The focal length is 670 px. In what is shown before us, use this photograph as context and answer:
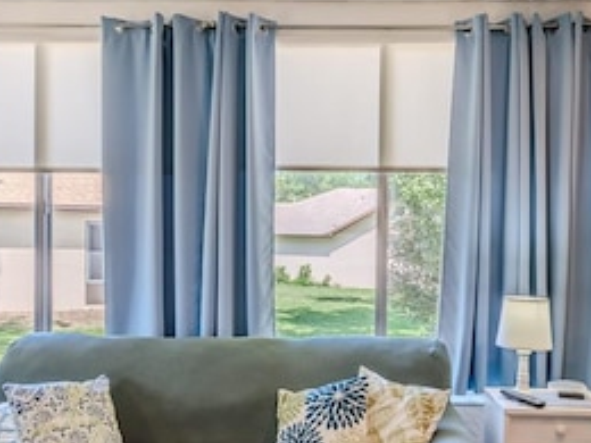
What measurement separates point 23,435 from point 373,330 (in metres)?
1.64

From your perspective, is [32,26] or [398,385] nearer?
[398,385]

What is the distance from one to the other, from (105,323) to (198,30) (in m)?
1.50

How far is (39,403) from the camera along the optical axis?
2625 mm

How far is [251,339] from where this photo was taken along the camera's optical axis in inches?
116

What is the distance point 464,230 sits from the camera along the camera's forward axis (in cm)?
308

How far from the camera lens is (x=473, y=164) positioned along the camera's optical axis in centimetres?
309

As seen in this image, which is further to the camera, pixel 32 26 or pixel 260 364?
pixel 32 26

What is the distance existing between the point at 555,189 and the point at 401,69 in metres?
0.97

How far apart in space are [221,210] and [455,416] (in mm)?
1430

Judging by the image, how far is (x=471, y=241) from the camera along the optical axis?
308 centimetres

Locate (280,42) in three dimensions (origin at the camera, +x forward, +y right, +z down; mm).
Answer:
(3384, -58, -883)

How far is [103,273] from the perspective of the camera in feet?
11.4

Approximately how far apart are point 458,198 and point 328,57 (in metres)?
0.96

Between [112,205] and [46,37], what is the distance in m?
0.93

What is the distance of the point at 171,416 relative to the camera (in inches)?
109

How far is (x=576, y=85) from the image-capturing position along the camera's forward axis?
304 cm

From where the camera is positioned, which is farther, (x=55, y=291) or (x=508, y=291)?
(x=55, y=291)

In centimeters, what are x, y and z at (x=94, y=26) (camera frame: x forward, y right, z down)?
(351, -98, -96)

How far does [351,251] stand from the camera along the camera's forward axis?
3.39m

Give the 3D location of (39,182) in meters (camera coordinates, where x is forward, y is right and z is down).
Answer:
(3.62, -1.30, -0.19)
